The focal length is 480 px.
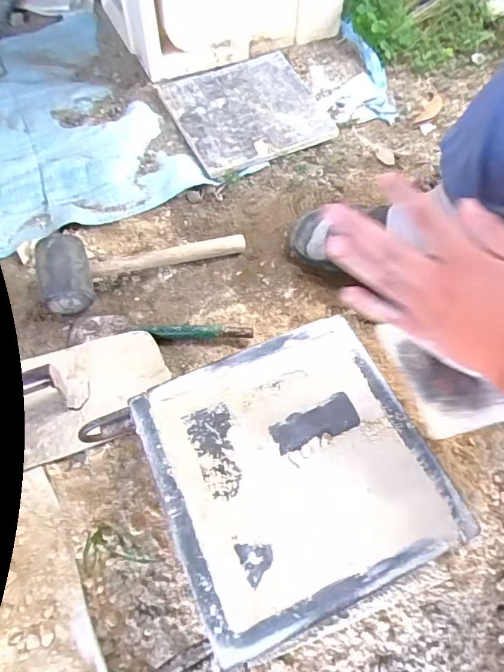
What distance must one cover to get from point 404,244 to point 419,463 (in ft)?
0.675

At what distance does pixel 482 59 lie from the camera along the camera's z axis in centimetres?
101.9

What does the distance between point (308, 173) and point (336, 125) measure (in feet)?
0.378

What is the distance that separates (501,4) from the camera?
3.650 feet

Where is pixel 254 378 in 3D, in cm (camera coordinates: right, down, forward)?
(0.3, 4.2, 47.9)

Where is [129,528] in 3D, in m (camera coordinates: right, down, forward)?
(-0.129, 0.204, 0.511)

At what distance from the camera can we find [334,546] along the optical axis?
1.326 ft

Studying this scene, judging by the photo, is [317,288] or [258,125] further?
[258,125]

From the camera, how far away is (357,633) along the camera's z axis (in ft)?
1.544

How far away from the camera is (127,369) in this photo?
60.5 cm

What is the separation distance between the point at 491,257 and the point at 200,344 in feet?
1.242

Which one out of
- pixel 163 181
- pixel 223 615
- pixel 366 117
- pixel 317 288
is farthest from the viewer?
pixel 366 117

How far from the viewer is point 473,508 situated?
523 millimetres

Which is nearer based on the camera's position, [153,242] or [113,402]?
[113,402]

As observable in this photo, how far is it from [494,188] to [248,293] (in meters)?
0.332

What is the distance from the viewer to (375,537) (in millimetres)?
407

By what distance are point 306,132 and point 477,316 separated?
0.597 metres

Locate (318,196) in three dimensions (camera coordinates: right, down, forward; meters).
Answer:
(0.109, -0.228, 0.787)

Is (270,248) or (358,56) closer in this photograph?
(270,248)

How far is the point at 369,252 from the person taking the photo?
1.161ft

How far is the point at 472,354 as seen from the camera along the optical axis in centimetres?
35.2

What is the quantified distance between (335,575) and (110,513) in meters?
0.253

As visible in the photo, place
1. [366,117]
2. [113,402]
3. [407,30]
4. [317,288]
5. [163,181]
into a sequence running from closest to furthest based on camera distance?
[113,402]
[317,288]
[163,181]
[366,117]
[407,30]
